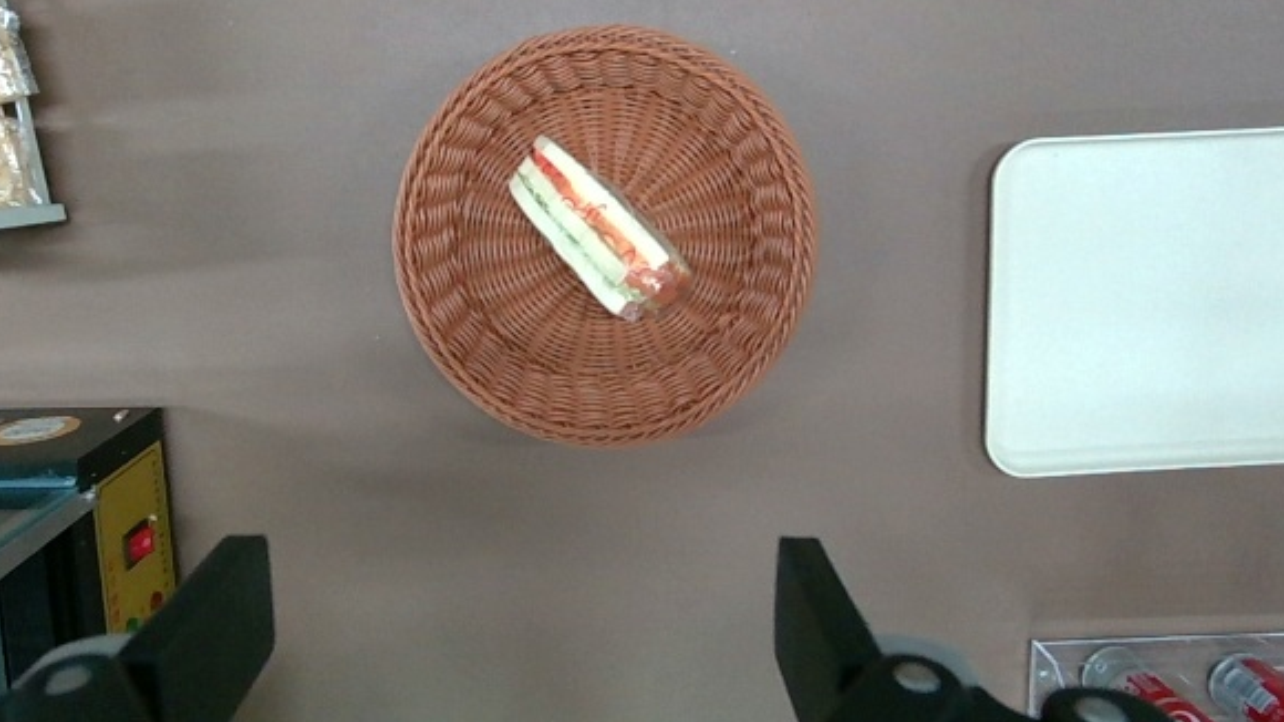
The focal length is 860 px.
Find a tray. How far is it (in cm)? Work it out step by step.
Location: (1143, 297)
Edge pixels: (1141, 136), (1141, 468)
Size in the image = 468 - 136 = 332 px
Actual size ≈ 25.3 cm
Depth = focal length × actual size / size in the image = 860 × 25.3 / 332 = 65.5 cm
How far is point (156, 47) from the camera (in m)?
0.59
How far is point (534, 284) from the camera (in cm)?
61.6
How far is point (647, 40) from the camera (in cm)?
55.8
